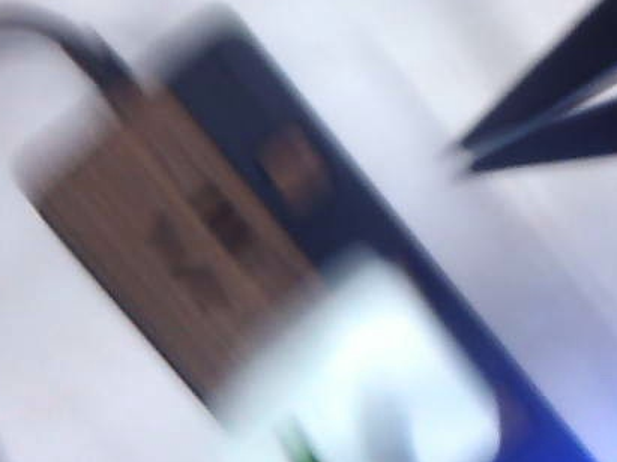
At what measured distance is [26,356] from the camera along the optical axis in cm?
22.9

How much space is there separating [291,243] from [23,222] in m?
0.092

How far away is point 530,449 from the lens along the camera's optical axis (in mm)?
199

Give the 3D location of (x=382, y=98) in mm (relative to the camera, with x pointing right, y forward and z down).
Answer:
(25, 230, -45)

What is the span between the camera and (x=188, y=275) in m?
0.198

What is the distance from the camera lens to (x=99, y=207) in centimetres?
19.8

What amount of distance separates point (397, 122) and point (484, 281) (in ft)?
0.204

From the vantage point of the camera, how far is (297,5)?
230 mm

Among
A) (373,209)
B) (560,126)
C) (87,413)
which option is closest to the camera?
(560,126)

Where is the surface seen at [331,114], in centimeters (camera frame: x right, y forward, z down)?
(0.8, 23.0, -3.9)

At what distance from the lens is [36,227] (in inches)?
9.03

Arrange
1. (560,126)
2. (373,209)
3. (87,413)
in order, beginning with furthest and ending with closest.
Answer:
(87,413)
(373,209)
(560,126)

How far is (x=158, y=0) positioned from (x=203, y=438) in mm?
145

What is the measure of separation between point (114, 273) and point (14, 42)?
0.289ft

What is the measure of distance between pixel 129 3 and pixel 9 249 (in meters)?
0.088

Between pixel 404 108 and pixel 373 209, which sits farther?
pixel 404 108

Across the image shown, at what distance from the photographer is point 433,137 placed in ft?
0.755

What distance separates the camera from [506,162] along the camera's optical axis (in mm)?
109

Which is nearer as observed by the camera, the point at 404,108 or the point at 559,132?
the point at 559,132

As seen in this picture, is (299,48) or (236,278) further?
(299,48)

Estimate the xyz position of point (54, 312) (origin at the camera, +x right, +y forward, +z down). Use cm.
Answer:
(-8.1, 22.9, 2.6)

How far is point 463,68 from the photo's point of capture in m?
0.231

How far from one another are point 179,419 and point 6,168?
0.098 metres
